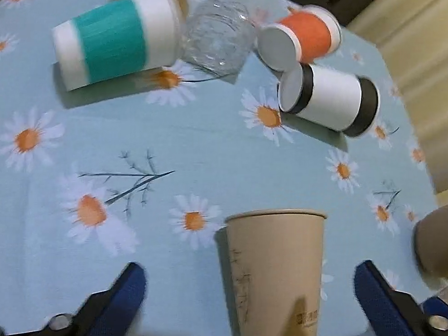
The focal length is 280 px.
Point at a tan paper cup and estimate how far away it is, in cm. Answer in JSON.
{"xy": [275, 247], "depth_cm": 15.7}
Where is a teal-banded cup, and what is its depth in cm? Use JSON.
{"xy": [132, 34], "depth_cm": 16.1}
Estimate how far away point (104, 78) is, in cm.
17.9
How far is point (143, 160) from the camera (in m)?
0.195
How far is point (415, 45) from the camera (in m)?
0.834
